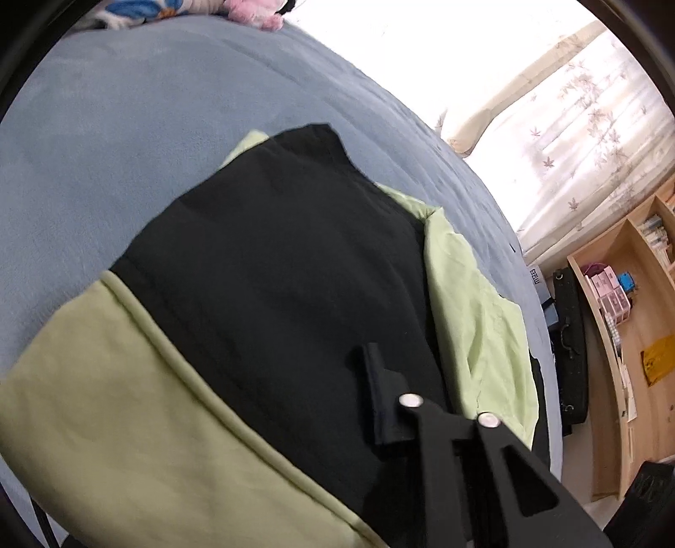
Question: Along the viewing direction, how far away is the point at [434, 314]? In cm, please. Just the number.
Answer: 18.1

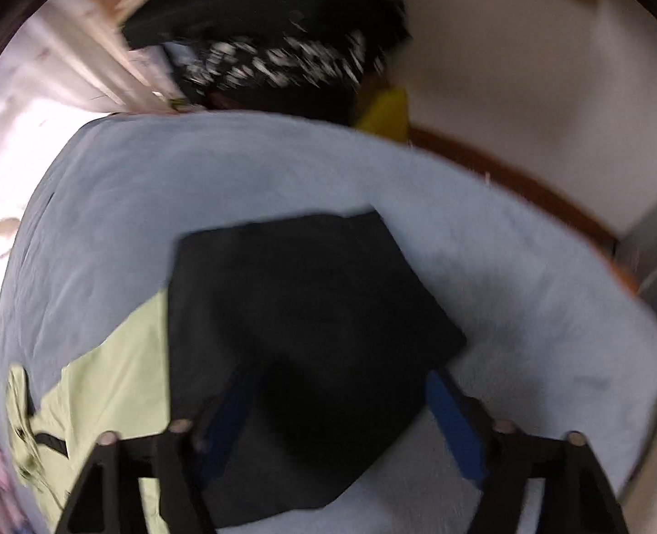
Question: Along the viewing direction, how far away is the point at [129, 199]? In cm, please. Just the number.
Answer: 26.9

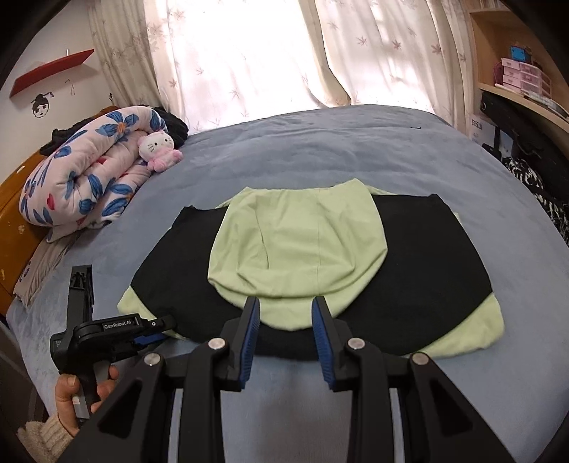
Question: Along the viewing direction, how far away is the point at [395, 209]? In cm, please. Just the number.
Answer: 34.1

